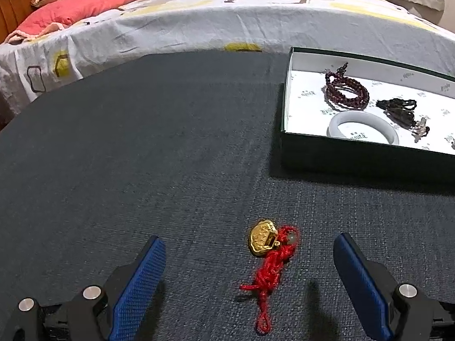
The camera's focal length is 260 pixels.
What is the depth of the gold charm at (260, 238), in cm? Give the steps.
Real span ~ 2.0 cm
Opposite edges: (249, 247), (276, 228)
Span in the image = sqrt((276 - 249)**2 + (247 - 228)**2) = 33 px
Distance = focal length * real span / span in the image = 260 * 2.0 / 33 = 15.8 cm
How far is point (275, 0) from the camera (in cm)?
56.0
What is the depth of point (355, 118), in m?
0.245
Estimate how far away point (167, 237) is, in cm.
15.9
